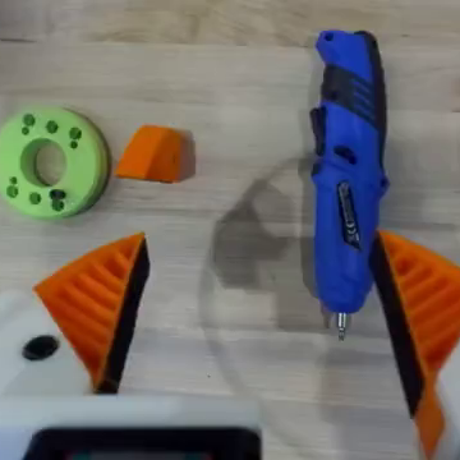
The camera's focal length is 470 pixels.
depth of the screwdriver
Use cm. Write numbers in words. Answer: thirty-three centimetres
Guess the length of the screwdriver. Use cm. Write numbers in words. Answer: twenty centimetres
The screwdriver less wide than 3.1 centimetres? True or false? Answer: false
